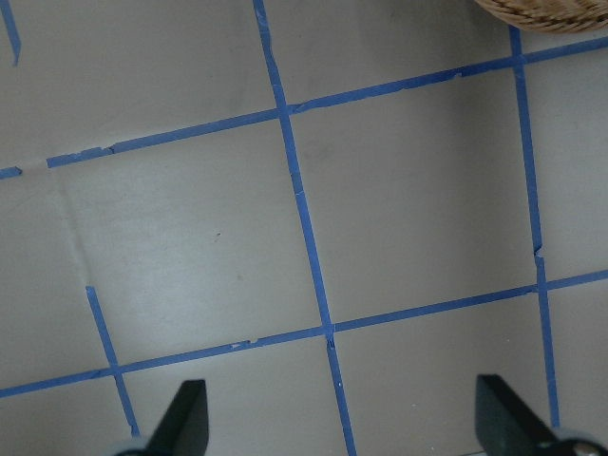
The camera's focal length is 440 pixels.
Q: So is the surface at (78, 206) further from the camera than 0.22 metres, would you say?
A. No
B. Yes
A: B. Yes
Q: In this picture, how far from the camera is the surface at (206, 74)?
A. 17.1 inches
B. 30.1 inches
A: A. 17.1 inches
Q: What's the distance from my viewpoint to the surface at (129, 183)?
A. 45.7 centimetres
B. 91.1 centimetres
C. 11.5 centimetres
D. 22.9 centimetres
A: A. 45.7 centimetres
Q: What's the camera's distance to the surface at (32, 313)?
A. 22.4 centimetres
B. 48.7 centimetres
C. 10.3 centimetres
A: B. 48.7 centimetres
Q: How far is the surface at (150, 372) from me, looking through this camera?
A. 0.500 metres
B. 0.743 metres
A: A. 0.500 metres
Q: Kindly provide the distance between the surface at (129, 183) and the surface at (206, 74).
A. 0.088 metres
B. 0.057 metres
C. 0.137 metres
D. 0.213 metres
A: C. 0.137 metres
